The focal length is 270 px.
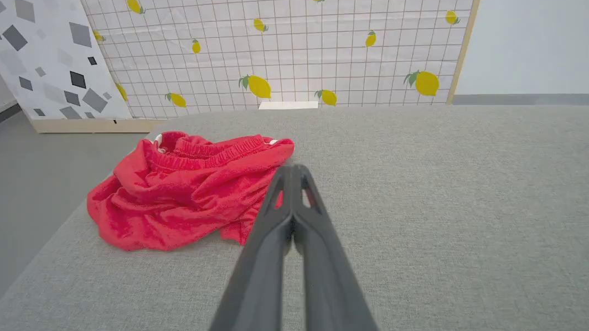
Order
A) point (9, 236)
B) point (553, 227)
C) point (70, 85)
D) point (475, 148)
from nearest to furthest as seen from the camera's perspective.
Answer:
point (553, 227)
point (475, 148)
point (9, 236)
point (70, 85)

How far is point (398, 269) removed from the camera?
244 mm

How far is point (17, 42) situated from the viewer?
3.043 ft

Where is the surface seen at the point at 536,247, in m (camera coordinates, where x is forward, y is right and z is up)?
(0.250, 0.219, -0.074)

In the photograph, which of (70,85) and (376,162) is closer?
(376,162)

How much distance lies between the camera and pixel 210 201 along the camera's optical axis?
267 millimetres

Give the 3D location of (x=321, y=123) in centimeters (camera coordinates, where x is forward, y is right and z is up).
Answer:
(44.4, 4.4, 6.9)

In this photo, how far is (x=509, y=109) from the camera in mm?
462

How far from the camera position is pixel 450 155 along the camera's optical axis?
355 mm

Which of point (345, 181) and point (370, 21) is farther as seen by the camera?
point (370, 21)

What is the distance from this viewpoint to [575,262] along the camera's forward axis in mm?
237

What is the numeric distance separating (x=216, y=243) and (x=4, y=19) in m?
1.314

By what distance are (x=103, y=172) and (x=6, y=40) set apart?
2.134 ft

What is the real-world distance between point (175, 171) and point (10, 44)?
1.257 meters

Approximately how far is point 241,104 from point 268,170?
0.810 m

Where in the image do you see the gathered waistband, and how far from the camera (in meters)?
[204, 150], 0.326 meters

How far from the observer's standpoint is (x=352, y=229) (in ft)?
0.908

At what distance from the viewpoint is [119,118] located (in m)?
1.133
